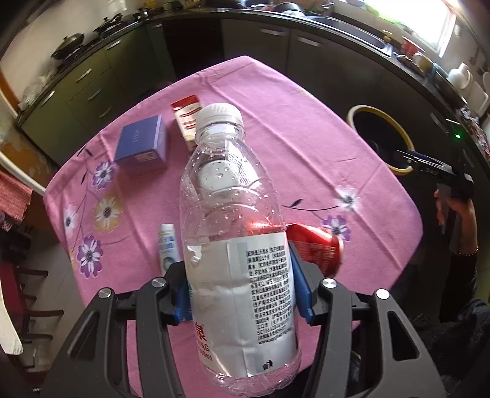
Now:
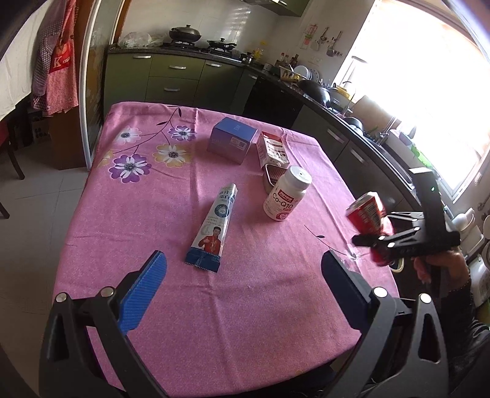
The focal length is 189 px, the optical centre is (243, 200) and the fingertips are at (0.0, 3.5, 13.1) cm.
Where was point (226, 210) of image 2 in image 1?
[170, 263]
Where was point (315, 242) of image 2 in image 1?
[291, 216]
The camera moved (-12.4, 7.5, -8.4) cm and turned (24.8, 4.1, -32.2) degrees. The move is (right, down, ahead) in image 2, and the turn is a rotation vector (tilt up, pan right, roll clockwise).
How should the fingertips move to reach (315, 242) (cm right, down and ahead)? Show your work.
In image 1: (291, 216)
Lens distortion: small
Without the rotation = (291, 216) rotated by (-24.8, -4.1, 32.2) degrees = (241, 327)
Shift in y = 327 − 242 = 85 px
Pixels from centre = 327 − 200 = 127 px
Depth = (focal length × move down − pixels from centre × move ahead) / shift = (189 × 7.5 − 127 × (-8.4)) / 85 = (1417.5 − (-1066.8)) / 85 = 2484.3 / 85 = 29.2 cm
Right of the camera ≈ 12.0 cm
Down from the camera ≈ 6.9 cm
From the fingertips = (right, down, depth) − fingertips = (12.0, 6.9, 29.2) − (0.0, 3.5, 13.1) = (12.0, 3.4, 16.1) cm
Would the fingertips close on that exact spot? no
